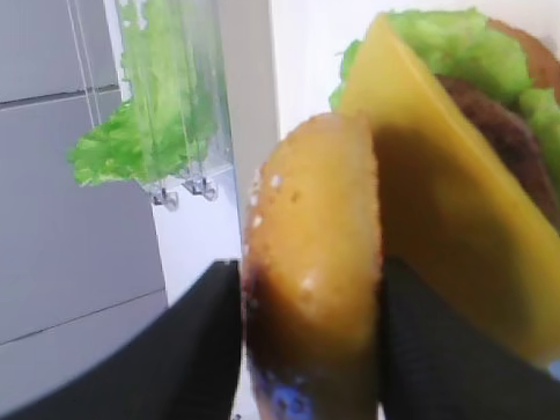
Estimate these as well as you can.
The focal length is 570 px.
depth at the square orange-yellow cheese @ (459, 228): 14 cm
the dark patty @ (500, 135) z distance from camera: 13 cm
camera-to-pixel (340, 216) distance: 11 cm
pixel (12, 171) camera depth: 85 cm
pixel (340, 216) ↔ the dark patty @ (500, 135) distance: 5 cm
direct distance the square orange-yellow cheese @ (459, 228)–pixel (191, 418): 8 cm
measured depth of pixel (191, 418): 8 cm
